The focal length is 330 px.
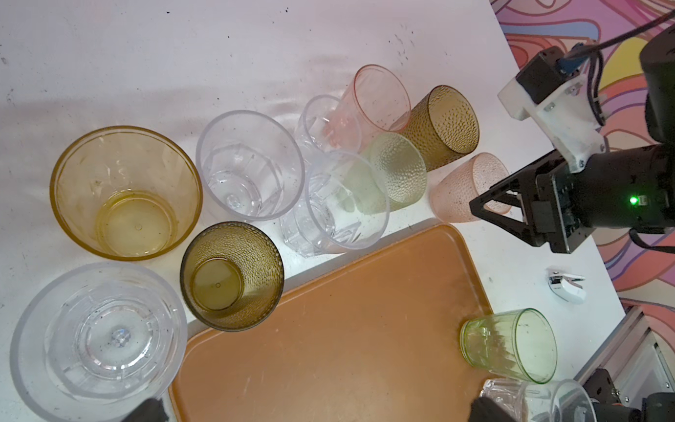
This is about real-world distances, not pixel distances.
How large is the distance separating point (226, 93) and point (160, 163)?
0.472 ft

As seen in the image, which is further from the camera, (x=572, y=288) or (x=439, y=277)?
(x=572, y=288)

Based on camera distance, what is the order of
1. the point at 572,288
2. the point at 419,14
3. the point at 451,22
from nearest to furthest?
the point at 572,288 < the point at 419,14 < the point at 451,22

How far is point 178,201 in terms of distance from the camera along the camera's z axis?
0.260 m

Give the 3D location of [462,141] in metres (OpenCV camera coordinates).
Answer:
(0.135, -0.070, 0.374)

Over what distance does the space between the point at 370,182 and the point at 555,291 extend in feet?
1.337

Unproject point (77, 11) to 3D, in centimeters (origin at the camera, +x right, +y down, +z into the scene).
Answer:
(-24.0, -17.1, 29.8)

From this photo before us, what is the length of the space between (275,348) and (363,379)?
0.101 m

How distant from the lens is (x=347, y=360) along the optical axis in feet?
1.086

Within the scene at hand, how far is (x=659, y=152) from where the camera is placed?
247 millimetres

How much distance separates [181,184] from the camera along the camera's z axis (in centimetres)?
23.8

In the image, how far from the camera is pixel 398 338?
36.9 centimetres

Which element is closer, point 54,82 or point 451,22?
point 54,82

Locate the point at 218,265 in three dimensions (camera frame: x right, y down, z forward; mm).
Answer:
(-109, 47, 293)

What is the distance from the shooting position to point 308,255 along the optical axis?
1.137 ft

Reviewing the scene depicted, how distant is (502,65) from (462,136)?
369 mm

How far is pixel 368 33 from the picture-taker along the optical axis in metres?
0.490

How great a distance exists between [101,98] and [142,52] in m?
0.062

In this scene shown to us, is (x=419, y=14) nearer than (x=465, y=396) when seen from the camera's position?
No

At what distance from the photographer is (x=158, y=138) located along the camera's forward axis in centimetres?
21.4

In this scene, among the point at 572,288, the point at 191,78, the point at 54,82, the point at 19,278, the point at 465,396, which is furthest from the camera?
the point at 572,288

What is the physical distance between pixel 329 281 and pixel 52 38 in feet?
1.077

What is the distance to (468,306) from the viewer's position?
0.438 m
